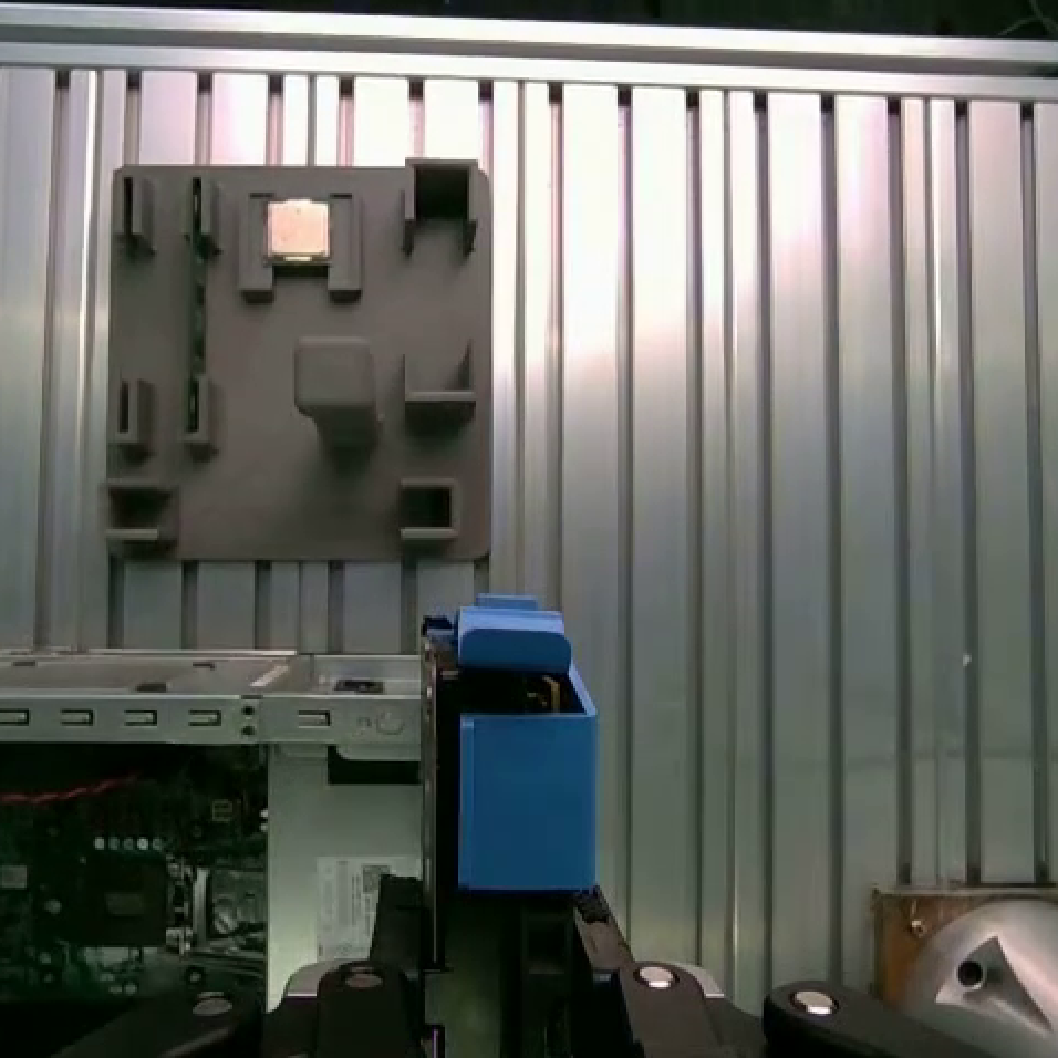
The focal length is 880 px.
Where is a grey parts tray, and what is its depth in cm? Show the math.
Position in the image: (299, 310)
Edge pixels: (297, 169), (297, 558)
Size in pixels = 558 − 169 = 389 px
Real size ≈ 21.3 cm
Distance from the camera = focal length × real size ÷ size in pixels = 880 × 21.3 ÷ 389 = 48.2 cm
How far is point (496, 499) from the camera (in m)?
0.483
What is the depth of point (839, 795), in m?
0.483
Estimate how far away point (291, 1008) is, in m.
0.108
